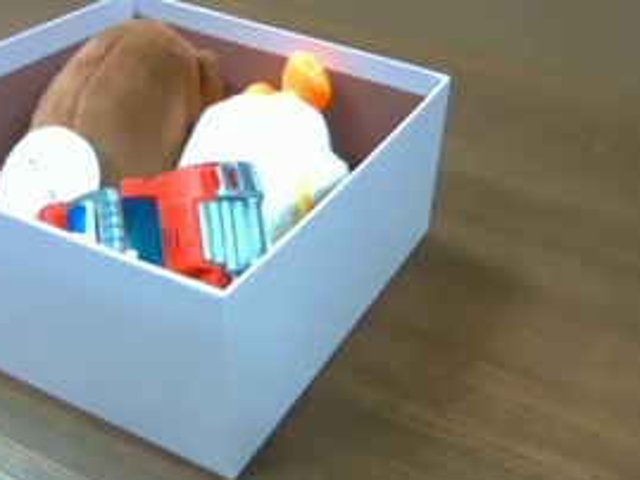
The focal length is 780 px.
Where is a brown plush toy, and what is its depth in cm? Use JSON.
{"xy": [134, 89], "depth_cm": 34.7}
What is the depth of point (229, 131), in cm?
34.6
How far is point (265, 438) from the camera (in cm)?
30.4
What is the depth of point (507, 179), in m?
0.48
